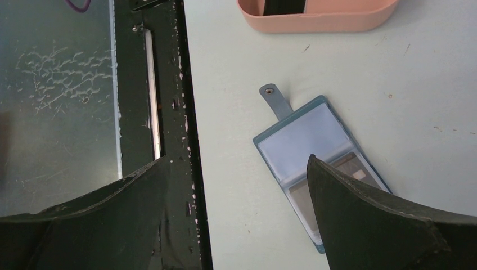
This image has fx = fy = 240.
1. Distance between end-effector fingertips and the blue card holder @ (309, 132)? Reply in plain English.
My estimate: 16.5cm.
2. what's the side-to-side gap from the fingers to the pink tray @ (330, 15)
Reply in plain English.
About 10.2cm right.
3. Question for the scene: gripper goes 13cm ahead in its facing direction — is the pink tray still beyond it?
yes
